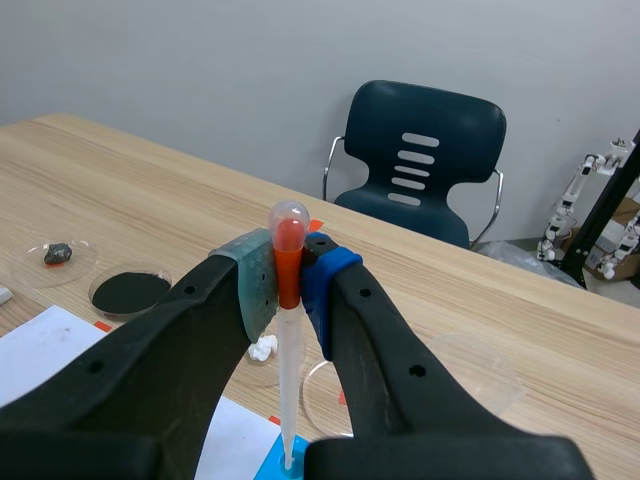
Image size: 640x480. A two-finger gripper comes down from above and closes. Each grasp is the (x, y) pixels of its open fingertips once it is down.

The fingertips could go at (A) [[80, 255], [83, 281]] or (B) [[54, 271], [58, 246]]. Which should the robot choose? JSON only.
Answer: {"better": "B", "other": "misses"}

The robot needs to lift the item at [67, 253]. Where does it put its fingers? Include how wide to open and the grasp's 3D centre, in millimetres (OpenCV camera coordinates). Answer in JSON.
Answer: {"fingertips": [[33, 255], [87, 260]], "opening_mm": 67, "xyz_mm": [-334, 25, 486]}

